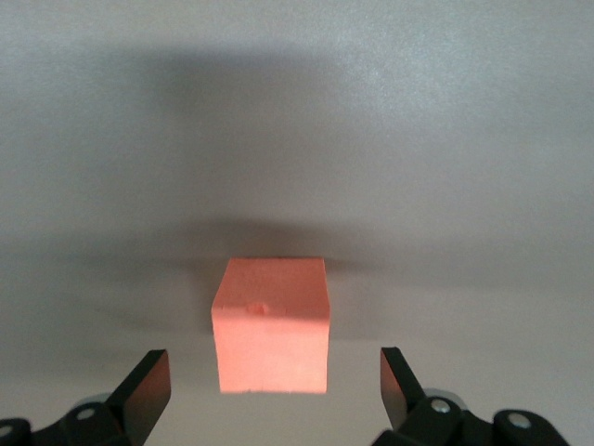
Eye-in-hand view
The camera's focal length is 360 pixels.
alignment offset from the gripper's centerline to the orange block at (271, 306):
Left: 0 centimeters, up: 1 centimeter.
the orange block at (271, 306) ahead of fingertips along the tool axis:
3 centimeters.
